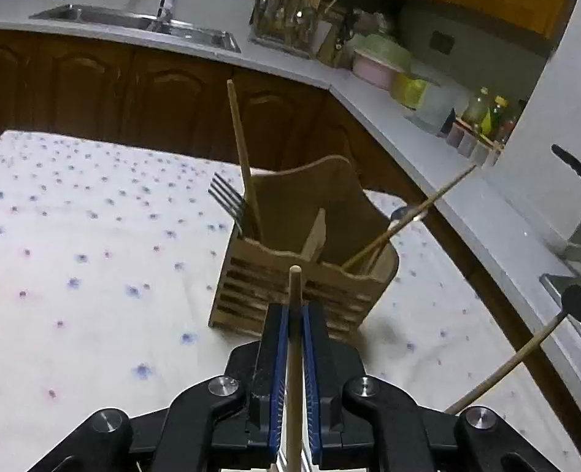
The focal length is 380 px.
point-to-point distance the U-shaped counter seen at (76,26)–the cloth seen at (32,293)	108cm
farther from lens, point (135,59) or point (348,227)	Point (135,59)
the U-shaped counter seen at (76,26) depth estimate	95cm
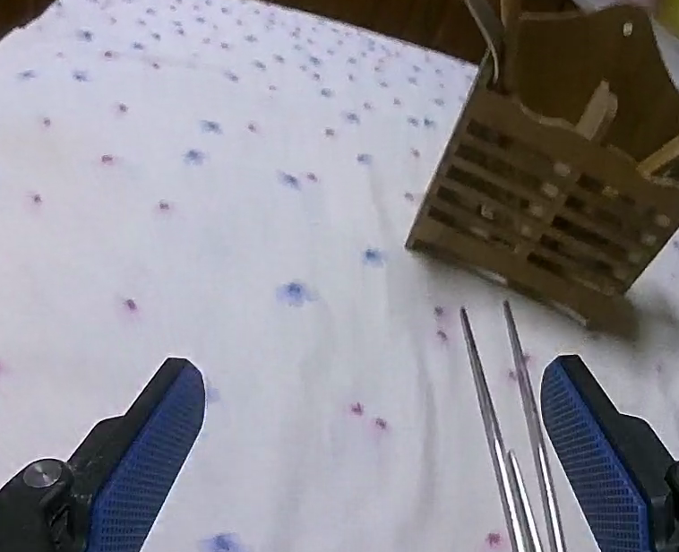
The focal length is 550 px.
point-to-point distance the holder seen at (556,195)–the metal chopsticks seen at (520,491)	16cm
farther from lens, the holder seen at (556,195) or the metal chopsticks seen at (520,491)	The holder
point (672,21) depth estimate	116cm
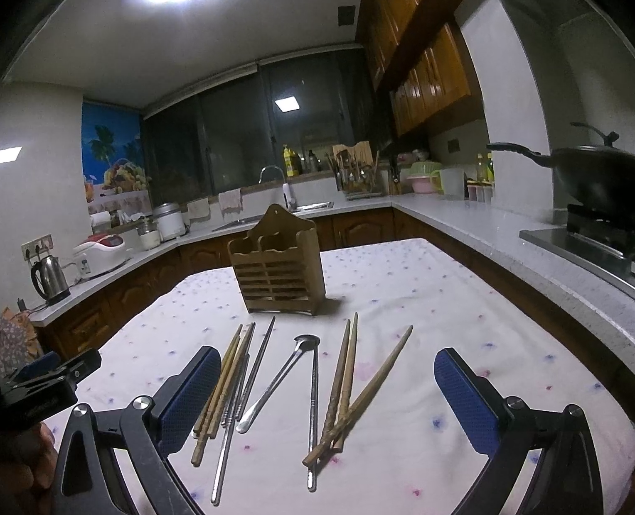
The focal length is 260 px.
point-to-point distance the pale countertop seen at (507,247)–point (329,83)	210cm
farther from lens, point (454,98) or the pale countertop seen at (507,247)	Point (454,98)
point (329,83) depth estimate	185cm
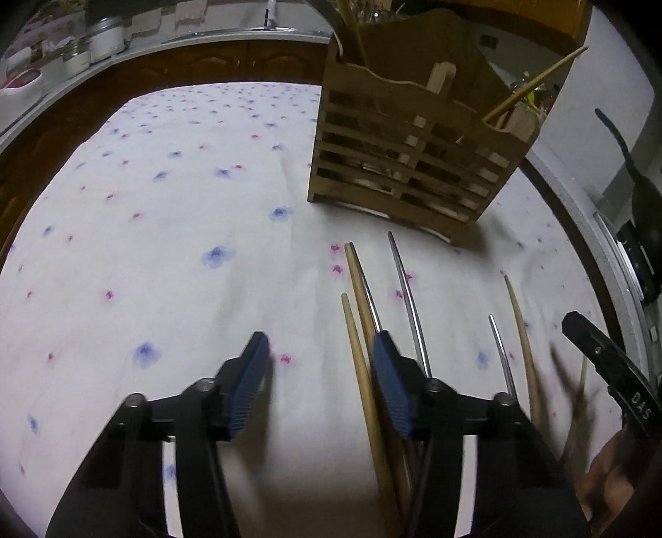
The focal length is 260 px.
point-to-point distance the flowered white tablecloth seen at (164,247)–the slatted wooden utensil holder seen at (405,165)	18cm
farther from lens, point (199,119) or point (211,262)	Point (199,119)
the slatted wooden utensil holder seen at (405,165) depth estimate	16cm
